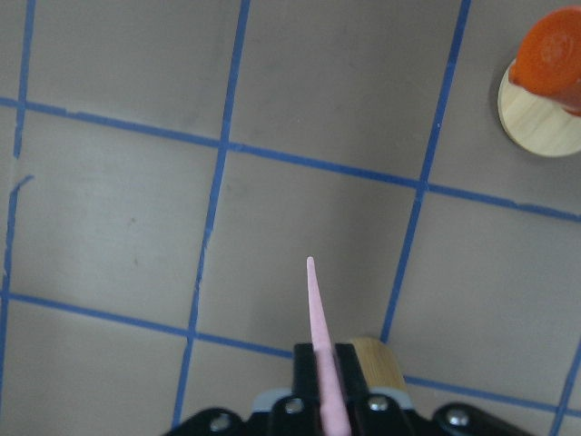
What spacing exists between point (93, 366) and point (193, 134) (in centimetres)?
32.8

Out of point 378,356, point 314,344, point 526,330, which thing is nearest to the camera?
point 314,344

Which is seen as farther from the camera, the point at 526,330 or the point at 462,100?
the point at 526,330

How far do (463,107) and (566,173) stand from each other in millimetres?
140

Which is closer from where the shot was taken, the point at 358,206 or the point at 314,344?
the point at 314,344

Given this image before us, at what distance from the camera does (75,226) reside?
518mm

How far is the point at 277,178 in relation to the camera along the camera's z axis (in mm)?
496

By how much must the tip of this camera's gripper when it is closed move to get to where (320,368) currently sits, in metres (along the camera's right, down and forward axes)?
(-0.002, -0.007, -0.018)

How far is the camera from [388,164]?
48.7cm

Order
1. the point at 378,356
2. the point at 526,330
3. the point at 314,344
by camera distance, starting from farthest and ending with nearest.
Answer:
the point at 526,330 → the point at 378,356 → the point at 314,344

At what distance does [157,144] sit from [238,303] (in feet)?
0.704

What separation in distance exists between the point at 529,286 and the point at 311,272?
1.162 feet

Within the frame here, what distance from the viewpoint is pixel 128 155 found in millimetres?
500

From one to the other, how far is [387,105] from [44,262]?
0.458 metres

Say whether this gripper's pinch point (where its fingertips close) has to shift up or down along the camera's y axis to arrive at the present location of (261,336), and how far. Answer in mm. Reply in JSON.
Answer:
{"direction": "down", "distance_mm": 91}

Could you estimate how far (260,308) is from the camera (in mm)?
523

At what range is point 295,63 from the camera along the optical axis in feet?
1.553

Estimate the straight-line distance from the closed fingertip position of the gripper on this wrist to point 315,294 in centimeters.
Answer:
7.1

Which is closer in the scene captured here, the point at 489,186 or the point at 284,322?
the point at 489,186

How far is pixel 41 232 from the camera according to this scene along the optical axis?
0.522 meters

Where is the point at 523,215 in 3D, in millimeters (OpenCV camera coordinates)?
(268, -3, 489)

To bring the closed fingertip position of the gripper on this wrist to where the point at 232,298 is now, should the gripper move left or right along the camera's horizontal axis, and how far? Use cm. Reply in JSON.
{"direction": "left", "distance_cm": 8.5}

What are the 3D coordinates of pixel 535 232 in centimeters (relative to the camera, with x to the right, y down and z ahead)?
(28.3, 1.7, 49.1)

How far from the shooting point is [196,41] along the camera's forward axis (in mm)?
474

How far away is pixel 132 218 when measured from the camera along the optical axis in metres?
0.513

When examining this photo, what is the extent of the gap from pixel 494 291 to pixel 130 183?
0.454 meters

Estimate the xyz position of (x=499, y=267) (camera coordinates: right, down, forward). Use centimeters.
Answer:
(24.6, 5.9, 50.0)
